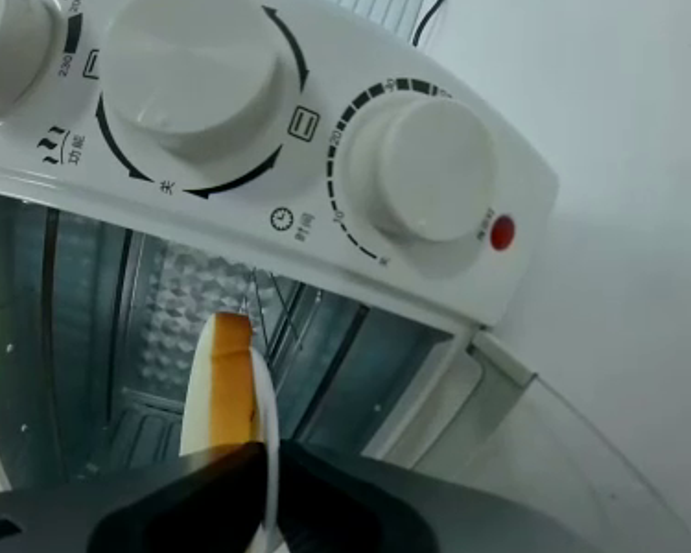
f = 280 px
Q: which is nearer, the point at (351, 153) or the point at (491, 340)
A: The point at (351, 153).
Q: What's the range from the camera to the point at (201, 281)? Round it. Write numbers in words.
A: Twelve inches.
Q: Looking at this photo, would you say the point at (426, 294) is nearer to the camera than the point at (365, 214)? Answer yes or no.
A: No.
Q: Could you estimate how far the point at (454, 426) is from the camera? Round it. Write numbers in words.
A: Five inches.
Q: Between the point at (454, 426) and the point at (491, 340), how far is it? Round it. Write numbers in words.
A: Two inches.
